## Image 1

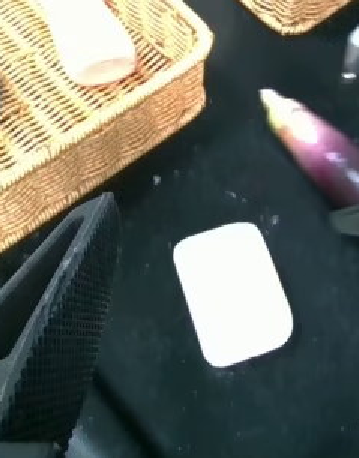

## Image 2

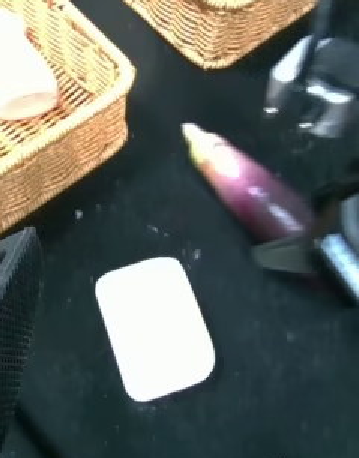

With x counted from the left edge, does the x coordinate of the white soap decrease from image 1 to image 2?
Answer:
Yes
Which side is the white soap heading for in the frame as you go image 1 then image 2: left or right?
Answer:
Left
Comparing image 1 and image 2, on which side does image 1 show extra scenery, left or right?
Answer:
Left
